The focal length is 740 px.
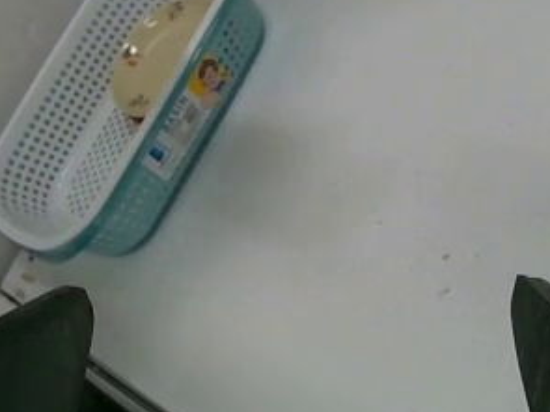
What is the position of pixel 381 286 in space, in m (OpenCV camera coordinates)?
(0.080, 0.060, 0.550)

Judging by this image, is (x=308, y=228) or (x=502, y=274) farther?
(x=308, y=228)

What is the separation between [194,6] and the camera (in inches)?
31.21

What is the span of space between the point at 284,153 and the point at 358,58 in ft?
0.361

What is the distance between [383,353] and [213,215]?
240 millimetres

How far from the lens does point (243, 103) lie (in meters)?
0.743

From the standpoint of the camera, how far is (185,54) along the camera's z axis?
0.679 metres

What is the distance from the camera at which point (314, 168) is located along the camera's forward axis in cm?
64.4

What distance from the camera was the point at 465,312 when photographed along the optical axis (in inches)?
19.62

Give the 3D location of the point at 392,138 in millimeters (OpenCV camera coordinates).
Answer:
(98, -55, 604)

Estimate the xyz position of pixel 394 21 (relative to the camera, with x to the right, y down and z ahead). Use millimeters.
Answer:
(109, -167, 661)

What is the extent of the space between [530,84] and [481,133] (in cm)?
5.1

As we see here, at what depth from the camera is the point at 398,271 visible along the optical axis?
546 millimetres

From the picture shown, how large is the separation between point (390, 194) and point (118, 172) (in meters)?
0.247

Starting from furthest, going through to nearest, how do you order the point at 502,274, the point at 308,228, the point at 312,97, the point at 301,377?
the point at 312,97 → the point at 308,228 → the point at 301,377 → the point at 502,274

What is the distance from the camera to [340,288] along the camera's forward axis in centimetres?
57.2

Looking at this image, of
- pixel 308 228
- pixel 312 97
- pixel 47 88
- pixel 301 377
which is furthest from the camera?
pixel 47 88

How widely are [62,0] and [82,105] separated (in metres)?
0.128

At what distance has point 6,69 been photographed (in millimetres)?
857

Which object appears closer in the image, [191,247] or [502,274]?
[502,274]

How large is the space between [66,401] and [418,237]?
436 millimetres

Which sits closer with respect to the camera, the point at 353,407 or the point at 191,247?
the point at 353,407

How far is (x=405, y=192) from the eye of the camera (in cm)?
57.3
